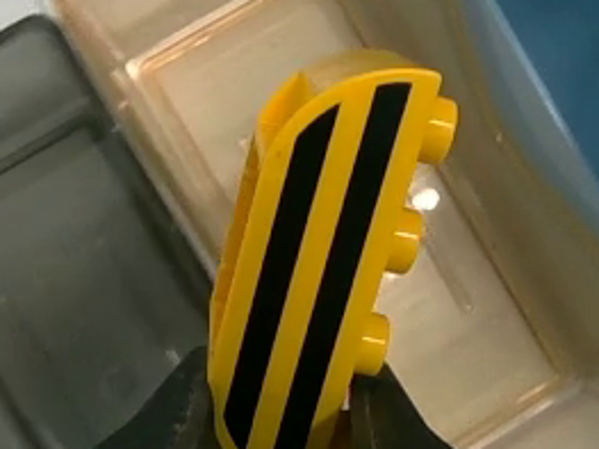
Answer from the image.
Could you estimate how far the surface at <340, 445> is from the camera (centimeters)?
12.5 cm.
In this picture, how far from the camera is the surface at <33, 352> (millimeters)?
256 mm.
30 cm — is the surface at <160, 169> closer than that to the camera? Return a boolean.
True
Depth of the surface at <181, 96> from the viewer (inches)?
10.4 in.
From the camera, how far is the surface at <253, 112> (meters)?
0.263 m.
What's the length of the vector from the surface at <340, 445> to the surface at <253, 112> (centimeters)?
15.3 cm.
